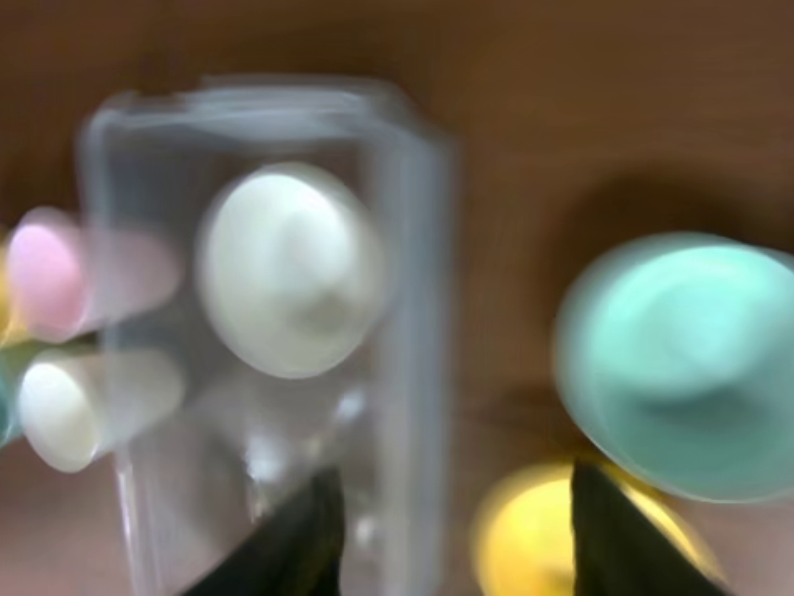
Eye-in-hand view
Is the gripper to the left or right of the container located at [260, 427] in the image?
right
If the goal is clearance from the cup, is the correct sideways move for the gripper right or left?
right
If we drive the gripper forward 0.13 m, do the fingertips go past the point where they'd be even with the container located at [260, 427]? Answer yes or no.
no
